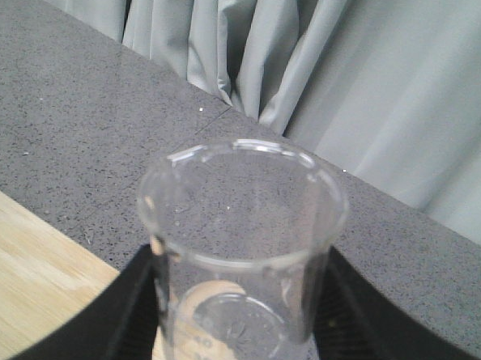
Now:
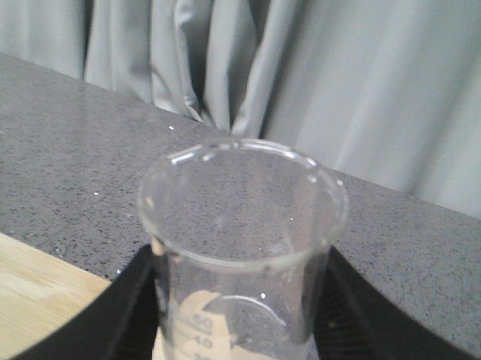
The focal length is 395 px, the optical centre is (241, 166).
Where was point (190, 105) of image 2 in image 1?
[223, 88]
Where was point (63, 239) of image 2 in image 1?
[92, 224]
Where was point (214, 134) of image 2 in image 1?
[242, 121]
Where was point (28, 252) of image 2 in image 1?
[62, 241]
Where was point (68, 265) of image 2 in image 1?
[94, 258]
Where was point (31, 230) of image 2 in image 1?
[65, 212]
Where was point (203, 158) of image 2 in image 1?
moved
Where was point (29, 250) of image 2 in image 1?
[63, 239]
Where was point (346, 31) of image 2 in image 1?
[393, 43]
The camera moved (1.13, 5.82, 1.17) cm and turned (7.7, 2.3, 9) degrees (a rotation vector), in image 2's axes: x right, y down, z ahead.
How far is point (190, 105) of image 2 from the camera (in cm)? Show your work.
In image 1: (223, 88)
Lens distortion: small
Without the rotation = (223, 88) rotated by (-7.7, -2.3, -9) degrees = (200, 147)
Parallax in y = 147 - 105 = 42 px
Pixels from centre = 147 - 166 = -19 px
Depth = (focal length * move down - pixels from centre * move ahead) / parallax = (395 * 5.82 - (-19) * 1.17) / 42 = (2298.9 - (-22.23)) / 42 = 2321.13 / 42 = 55.3 cm
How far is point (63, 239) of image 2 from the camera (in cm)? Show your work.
In image 1: (92, 224)
Lens distortion: small
Without the rotation = (92, 224) rotated by (-7.7, -2.3, -9) degrees = (84, 306)
Parallax in y = 306 - 239 = 67 px
Pixels from centre = 306 - 166 = 140 px
Depth = (focal length * move down - pixels from centre * move ahead) / parallax = (395 * 5.82 - 140 * 1.17) / 67 = (2298.9 - 163.8) / 67 = 2135.1 / 67 = 31.9 cm
